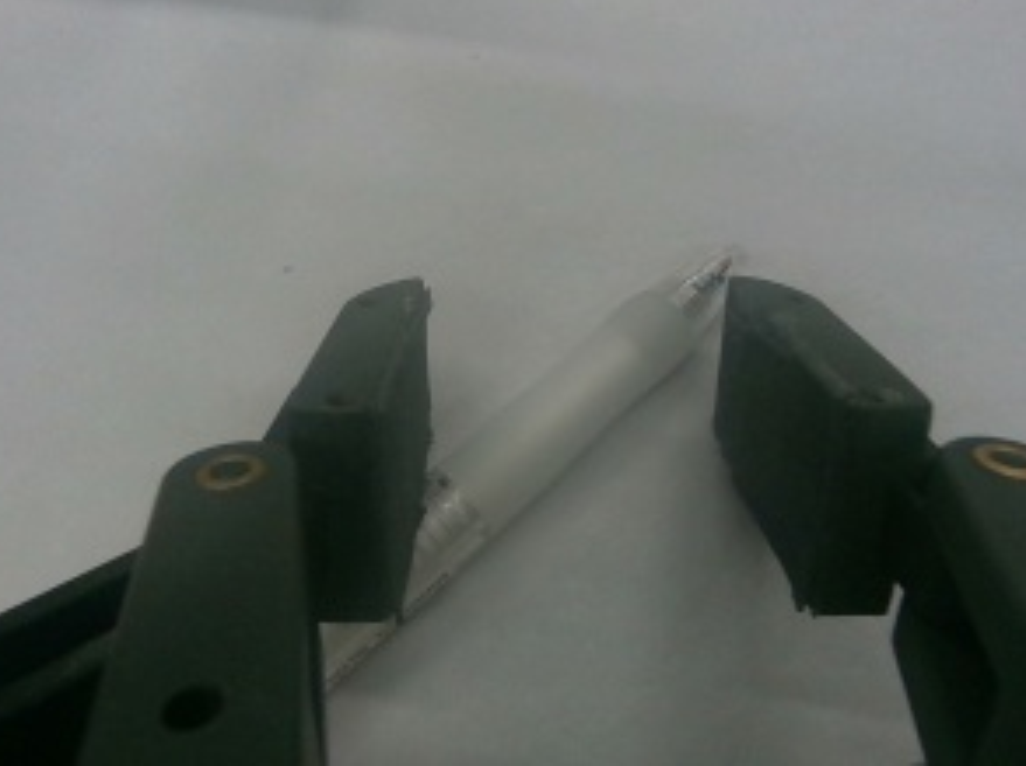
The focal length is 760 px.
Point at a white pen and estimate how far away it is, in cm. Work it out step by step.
Position in the image: (523, 445)
Edge pixels: (485, 424), (545, 488)
Span in pixels = sqrt((545 - 485)^2 + (488 - 424)^2) = 88 px
Actual span ≈ 1.2 cm
Depth = focal length * actual span / span in pixels = 760 * 1.2 / 88 = 10.4 cm
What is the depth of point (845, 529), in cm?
7.2
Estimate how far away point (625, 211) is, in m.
0.123
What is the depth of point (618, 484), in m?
0.104
